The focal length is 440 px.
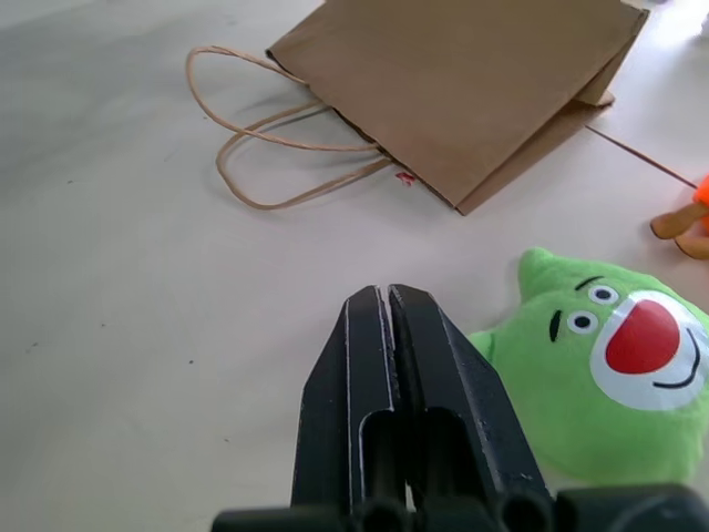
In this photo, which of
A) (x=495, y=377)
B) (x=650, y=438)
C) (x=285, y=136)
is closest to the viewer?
(x=495, y=377)

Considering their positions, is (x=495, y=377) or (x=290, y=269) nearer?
(x=495, y=377)

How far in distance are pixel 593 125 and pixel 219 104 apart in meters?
0.26

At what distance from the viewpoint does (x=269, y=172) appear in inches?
10.77

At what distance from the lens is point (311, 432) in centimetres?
6.2

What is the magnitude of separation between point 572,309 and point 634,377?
0.097ft

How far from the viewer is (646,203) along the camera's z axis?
0.822 ft

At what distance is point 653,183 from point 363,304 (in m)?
0.26

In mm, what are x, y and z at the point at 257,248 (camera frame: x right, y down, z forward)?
(-50, -10, 239)

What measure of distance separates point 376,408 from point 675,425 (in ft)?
0.43

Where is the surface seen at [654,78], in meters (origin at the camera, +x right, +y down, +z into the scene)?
(0.229, -0.141, 0.323)

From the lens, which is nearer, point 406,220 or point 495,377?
point 495,377

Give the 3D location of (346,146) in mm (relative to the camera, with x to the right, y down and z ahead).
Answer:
(-2, -77, 283)

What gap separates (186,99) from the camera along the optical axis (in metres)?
0.32

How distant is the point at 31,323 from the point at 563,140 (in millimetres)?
325

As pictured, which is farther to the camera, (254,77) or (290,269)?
(254,77)

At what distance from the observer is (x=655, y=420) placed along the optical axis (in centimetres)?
14.0

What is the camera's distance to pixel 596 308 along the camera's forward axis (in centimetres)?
15.8

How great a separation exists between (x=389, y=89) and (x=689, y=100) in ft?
0.71

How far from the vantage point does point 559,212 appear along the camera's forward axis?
249 millimetres

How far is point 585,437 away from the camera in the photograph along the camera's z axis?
0.14 m

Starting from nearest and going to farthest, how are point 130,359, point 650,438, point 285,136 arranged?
point 650,438
point 130,359
point 285,136

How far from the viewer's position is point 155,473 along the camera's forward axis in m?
0.17
